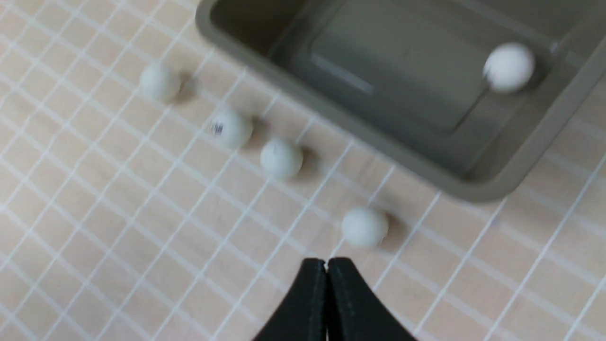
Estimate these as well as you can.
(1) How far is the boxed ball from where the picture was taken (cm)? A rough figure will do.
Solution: 37 cm
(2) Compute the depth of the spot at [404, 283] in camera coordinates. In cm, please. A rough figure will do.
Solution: 38 cm
